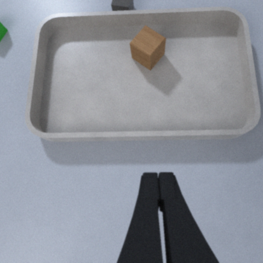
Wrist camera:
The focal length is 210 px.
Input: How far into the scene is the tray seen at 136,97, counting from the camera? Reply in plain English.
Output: It's about 28.3 cm away.
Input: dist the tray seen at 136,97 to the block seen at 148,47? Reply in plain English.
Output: ~6.4 cm
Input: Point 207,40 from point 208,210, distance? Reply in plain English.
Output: My estimate is 22.7 cm.
